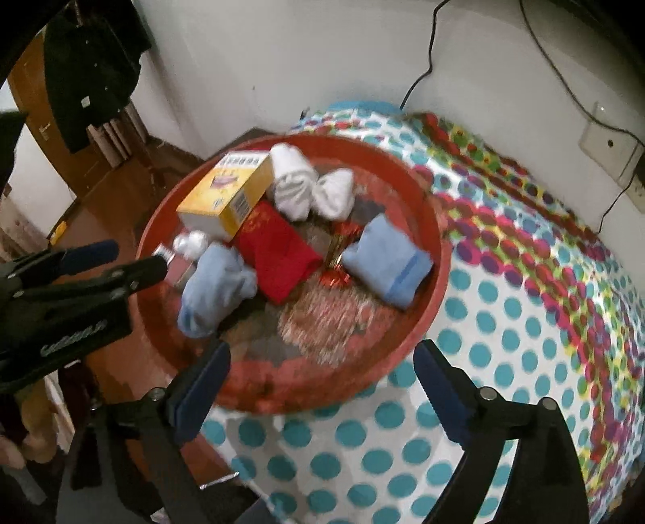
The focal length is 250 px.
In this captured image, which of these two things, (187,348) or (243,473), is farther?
(187,348)

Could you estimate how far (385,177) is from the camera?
0.872 feet

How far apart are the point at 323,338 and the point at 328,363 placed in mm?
21

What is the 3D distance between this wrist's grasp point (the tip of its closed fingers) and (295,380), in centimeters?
7.3

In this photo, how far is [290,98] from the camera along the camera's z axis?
0.440m

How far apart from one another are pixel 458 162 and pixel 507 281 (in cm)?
19.0

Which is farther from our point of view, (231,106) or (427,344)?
(231,106)

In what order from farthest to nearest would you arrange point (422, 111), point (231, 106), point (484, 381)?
point (231, 106), point (422, 111), point (484, 381)

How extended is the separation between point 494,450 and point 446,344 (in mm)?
156

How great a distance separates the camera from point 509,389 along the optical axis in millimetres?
155

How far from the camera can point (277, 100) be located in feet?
1.542

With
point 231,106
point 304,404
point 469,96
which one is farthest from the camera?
point 231,106

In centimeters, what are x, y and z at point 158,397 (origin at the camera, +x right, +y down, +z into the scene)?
(-5.5, 4.2, 6.3)

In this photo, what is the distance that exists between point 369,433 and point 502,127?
0.381 metres

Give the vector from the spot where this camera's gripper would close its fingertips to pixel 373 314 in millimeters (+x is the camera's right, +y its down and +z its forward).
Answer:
(42, -3, 70)

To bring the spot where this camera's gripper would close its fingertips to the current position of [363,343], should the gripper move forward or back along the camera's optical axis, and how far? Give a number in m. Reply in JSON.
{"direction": "forward", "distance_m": 0.061}

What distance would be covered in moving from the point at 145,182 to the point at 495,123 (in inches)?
84.79

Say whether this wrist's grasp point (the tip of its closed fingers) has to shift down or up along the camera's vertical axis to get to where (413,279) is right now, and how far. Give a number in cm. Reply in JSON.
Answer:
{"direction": "up", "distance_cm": 3.2}

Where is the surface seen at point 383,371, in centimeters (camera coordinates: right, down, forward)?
(3.9, 6.2, 14.6)

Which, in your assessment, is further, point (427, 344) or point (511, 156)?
point (511, 156)

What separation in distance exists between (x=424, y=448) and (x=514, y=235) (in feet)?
0.805

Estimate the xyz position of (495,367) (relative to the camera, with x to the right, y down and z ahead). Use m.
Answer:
(0.153, 0.082, 0.168)

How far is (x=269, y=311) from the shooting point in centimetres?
21.3

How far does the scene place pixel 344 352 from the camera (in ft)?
0.618

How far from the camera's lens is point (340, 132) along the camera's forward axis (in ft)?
1.057

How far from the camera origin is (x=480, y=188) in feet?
0.865

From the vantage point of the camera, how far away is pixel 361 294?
208 mm
